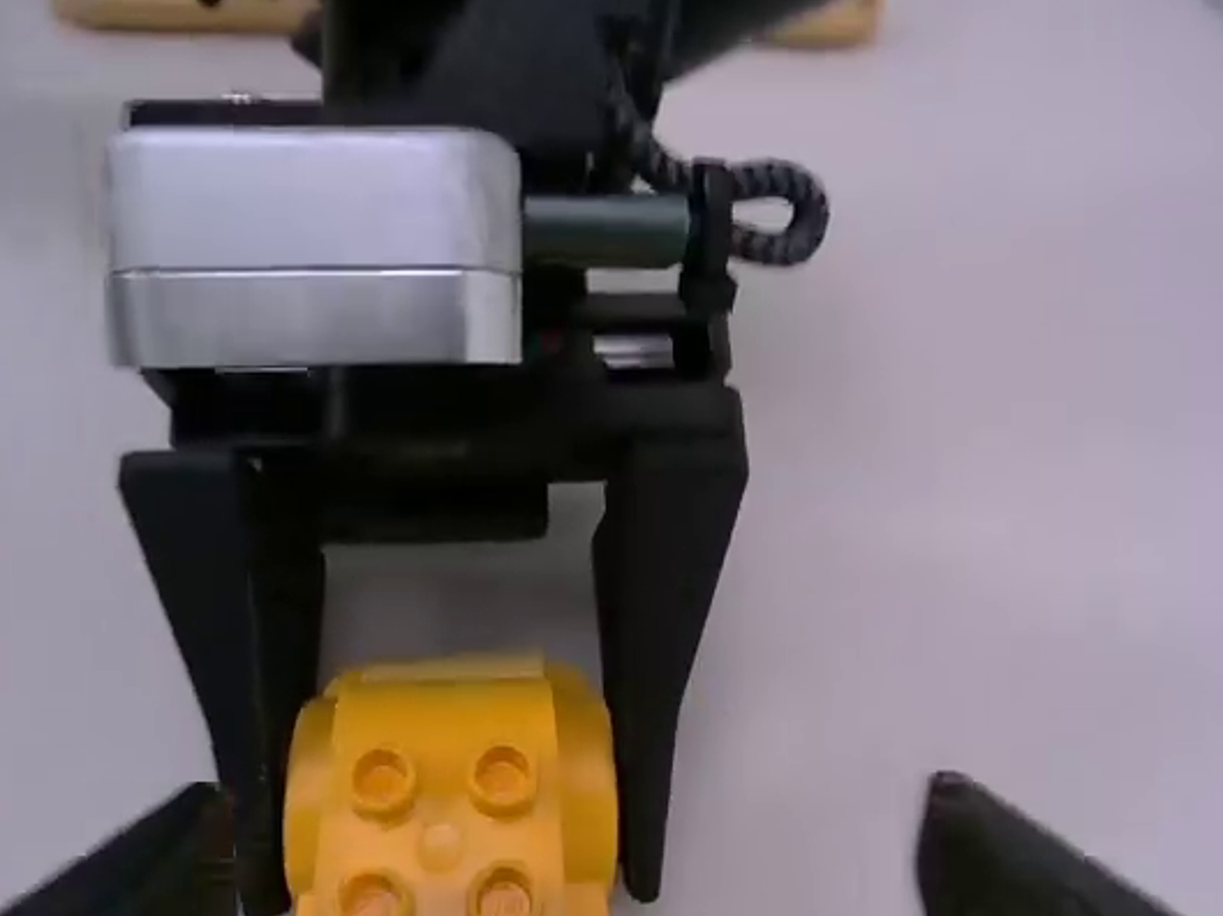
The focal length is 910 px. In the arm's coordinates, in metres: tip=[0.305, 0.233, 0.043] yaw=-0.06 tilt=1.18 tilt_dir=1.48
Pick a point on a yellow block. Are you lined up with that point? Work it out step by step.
Yellow block: at (451, 810)
Where the gripper would land if lowered straight down: (559, 913)
Offset right in the image ≈ -0.015 m
Offset up in the image ≈ 0.013 m
Image right, in the arm's axes = (cos(yaw), sin(yaw)) = (cos(-0.06), sin(-0.06)) = (0.998, -0.060)
Image up, in the arm's axes = (-sin(yaw), cos(yaw)) = (0.060, 0.998)
Move = offset right * image right + offset up * image up = -0.015 * (0.998, -0.060) + 0.013 * (0.060, 0.998) = (-0.014, 0.014) m
New position = tip + move = (0.305, 0.233) + (-0.014, 0.014) = (0.291, 0.247) m
Length of the move = sqrt((-0.014)^2 + 0.014^2) = 0.01980 m
Lined up (within 0.02 m)? 0.01980 < 0.02, so yes
